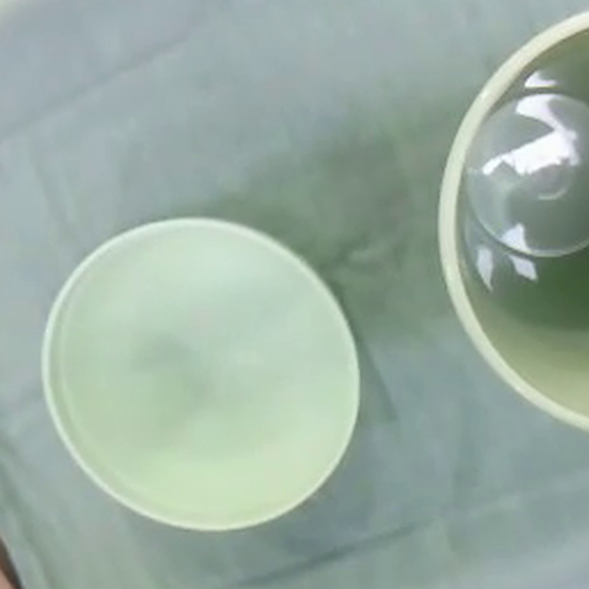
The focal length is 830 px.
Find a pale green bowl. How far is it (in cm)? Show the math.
Location: (202, 381)
Edges: (87, 258), (315, 487)
Size in the image = sqrt((315 - 87)^2 + (487 - 258)^2) = 323 px
True size ≈ 11.4 cm
Depth = focal length * true size / size in the image = 830 * 11.4 / 323 = 29.3 cm
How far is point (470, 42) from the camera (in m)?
0.29
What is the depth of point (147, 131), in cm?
30.1
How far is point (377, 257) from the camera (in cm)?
31.0
